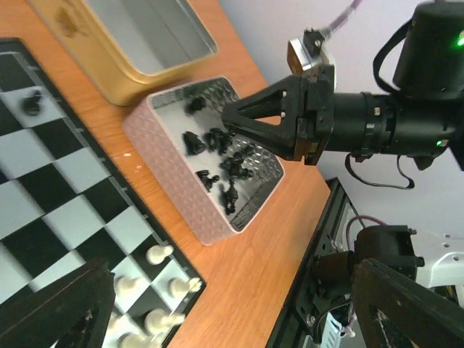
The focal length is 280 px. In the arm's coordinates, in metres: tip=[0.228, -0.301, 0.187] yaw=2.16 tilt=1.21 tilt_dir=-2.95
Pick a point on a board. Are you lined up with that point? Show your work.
Board: pixel (71, 212)
Spot straight below the gripper: (65, 322)
Error right in the image ≈ -0.020 m, after correcting for the viewing angle (in raw pixels, the point is right of the landing spot)
Error up in the image ≈ 0.074 m
Image right, in the arm's axes = (cos(yaw), sin(yaw)) = (cos(2.16), sin(2.16)) = (-0.556, 0.831)
Image up, in the arm's axes = (-sin(yaw), cos(yaw)) = (-0.831, -0.556)
Move = error right × image right + error up × image up = -0.020 × (-0.556, 0.831) + 0.074 × (-0.831, -0.556) = (-0.050, -0.058) m
Goal = tip + move = (0.228, -0.301) + (-0.050, -0.058) = (0.178, -0.359) m
Distance to move = √((-0.050)² + (-0.058)²) = 0.077 m
Lined up (within 0.02 m)? 0.077 ≥ 0.02, so no
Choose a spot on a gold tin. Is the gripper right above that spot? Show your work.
Gold tin: pixel (135, 46)
Spot straight below the gripper: (65, 322)
Error right in the image ≈ -0.013 m, after correcting for the viewing angle (in raw pixels, the point is right of the landing spot)
Error up in the image ≈ 0.318 m
Image right, in the arm's axes = (cos(yaw), sin(yaw)) = (cos(2.16), sin(2.16)) = (-0.556, 0.831)
Image up, in the arm's axes = (-sin(yaw), cos(yaw)) = (-0.831, -0.556)
Move = error right × image right + error up × image up = -0.013 × (-0.556, 0.831) + 0.318 × (-0.831, -0.556) = (-0.257, -0.188) m
Goal = tip + move = (0.228, -0.301) + (-0.257, -0.188) = (-0.029, -0.489) m
Distance to move = √((-0.257)² + (-0.188)²) = 0.318 m
Lined up (within 0.02 m)? 0.318 ≥ 0.02, so no
